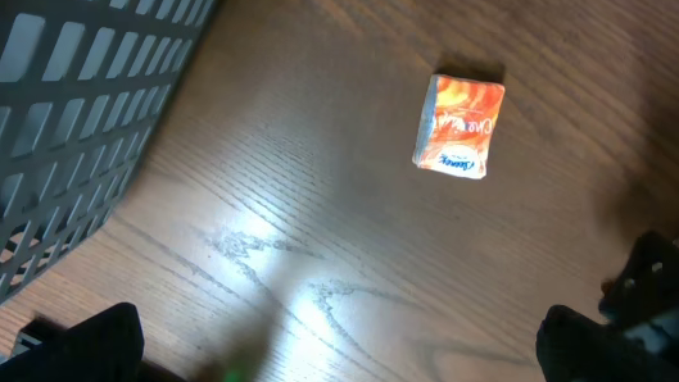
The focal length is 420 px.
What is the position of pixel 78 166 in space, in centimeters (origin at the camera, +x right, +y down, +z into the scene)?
(-15.3, -1.5, 24.1)

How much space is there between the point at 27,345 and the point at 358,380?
33.4 centimetres

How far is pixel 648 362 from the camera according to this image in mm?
68

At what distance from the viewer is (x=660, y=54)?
32.1 centimetres

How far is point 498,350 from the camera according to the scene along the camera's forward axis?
392 millimetres

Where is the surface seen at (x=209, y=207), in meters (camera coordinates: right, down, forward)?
(-0.118, 0.014, 0.377)

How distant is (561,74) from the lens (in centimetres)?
33.0

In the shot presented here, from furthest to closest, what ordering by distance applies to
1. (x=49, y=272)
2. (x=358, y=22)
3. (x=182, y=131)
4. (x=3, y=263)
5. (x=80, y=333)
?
1. (x=49, y=272)
2. (x=182, y=131)
3. (x=358, y=22)
4. (x=3, y=263)
5. (x=80, y=333)

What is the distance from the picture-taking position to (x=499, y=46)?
1.076 ft

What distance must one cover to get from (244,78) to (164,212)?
0.143m

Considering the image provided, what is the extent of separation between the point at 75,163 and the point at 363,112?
0.693ft

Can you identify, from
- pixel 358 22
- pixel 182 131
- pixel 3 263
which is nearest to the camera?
pixel 3 263

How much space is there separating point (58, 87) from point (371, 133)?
22.9 cm

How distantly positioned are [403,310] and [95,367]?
0.334m

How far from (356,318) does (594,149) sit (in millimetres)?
254

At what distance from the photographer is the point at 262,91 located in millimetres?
349

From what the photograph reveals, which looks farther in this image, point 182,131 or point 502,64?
point 182,131

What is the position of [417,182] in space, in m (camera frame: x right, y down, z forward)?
(0.067, -0.007, 0.359)

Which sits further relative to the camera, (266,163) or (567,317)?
(266,163)

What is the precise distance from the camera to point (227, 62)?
1.131 feet

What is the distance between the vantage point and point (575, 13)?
0.318 m

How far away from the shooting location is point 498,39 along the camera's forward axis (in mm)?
326

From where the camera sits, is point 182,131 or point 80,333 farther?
point 182,131
